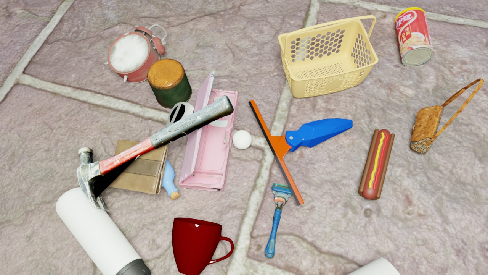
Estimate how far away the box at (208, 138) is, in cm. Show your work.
Endpoints: (214, 71), (190, 188)
Physical size ≈ 24.2 cm
Size in the image = √((214 − 190)² + (188 − 71)²) = 119 px
Focal length ≈ 350 px
Distance = focal length × physical size / size in the image = 350 × 24.2 / 119 = 71.2 cm
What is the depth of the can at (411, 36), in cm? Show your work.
Endpoints: (408, 7), (419, 65)
Physical size ≈ 13.4 cm
Size in the image = √((419 − 408)² + (65 − 7)²) = 59 px
Distance = focal length × physical size / size in the image = 350 × 13.4 / 59 = 79.5 cm
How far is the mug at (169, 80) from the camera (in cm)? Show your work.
Endpoints: (160, 60), (177, 103)
Physical size ≈ 10.4 cm
Size in the image = √((177 − 160)² + (103 − 60)²) = 46 px
Distance = focal length × physical size / size in the image = 350 × 10.4 / 46 = 79.1 cm
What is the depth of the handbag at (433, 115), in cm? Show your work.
Endpoints: (479, 78), (416, 152)
Physical size ≈ 17.6 cm
Size in the image = √((479 − 416)² + (152 − 78)²) = 97 px
Distance = focal length × physical size / size in the image = 350 × 17.6 / 97 = 63.5 cm
